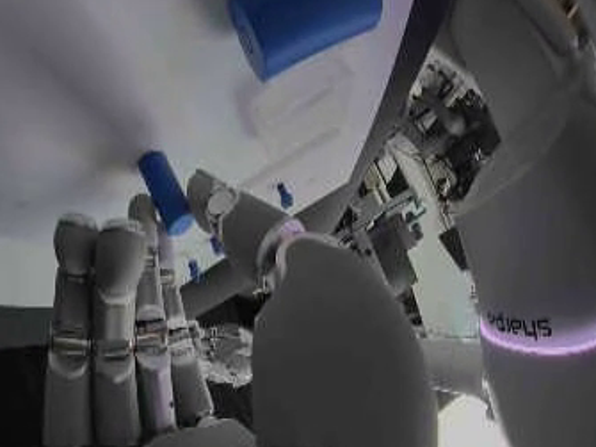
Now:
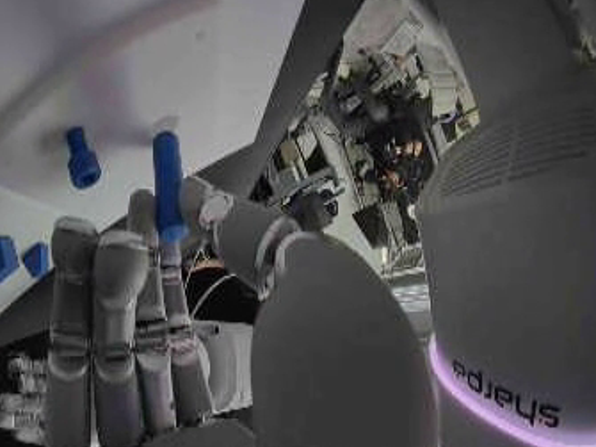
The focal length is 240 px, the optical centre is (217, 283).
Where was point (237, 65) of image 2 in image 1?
[344, 149]
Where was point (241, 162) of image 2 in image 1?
[339, 195]
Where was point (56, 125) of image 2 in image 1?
[275, 180]
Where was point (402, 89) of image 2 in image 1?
[475, 99]
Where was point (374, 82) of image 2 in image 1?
[447, 95]
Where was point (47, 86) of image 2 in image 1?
[279, 166]
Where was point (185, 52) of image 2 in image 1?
[326, 151]
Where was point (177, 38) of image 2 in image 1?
[325, 147]
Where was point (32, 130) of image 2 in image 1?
[267, 182]
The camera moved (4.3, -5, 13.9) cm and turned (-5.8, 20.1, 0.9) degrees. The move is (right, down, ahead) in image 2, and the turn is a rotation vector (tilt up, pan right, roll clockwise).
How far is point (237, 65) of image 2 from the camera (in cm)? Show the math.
Same point in image 1: (344, 149)
Lens distortion: too large to triangulate
Depth by eye ≈ 10.8 cm
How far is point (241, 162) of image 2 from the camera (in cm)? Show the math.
Same point in image 1: (339, 195)
Lens distortion: too large to triangulate
Depth by eye ≈ 28.6 cm
